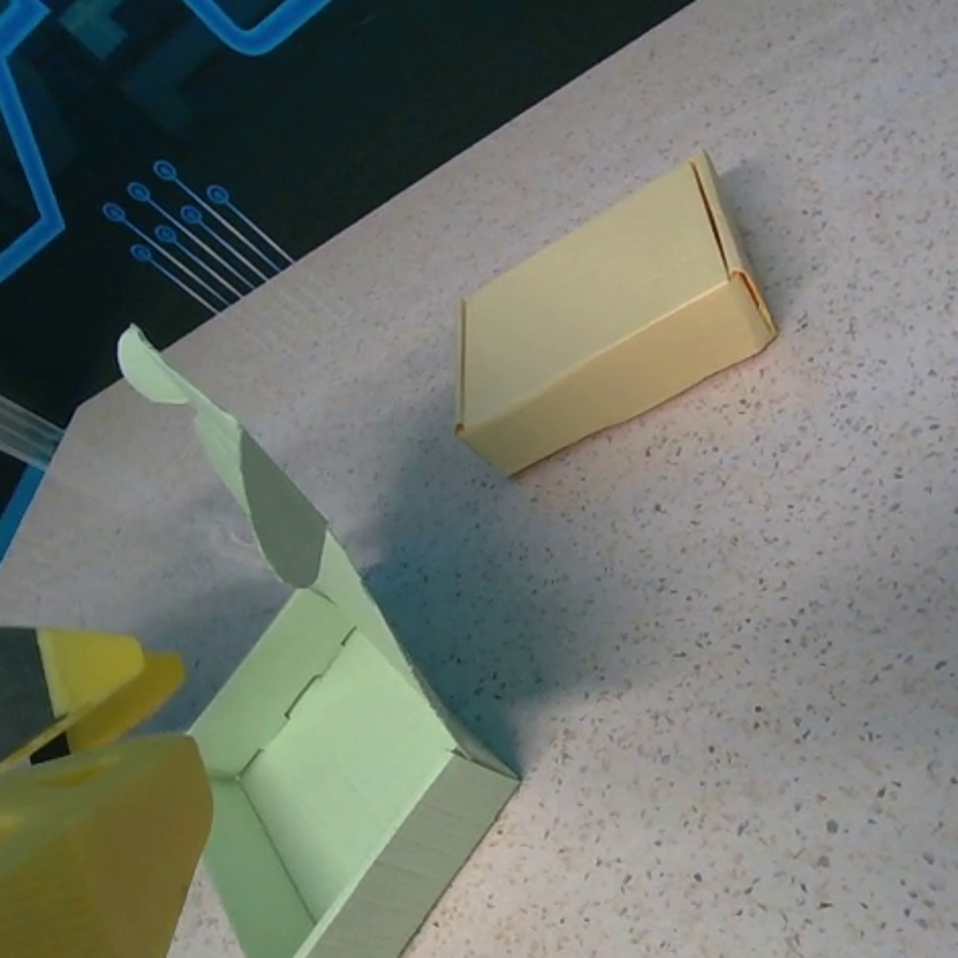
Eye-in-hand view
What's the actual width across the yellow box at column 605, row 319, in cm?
15.1cm
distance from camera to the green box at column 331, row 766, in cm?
36.9cm
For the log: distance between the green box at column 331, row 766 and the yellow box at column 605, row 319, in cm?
24.2cm
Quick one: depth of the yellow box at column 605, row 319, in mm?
356mm
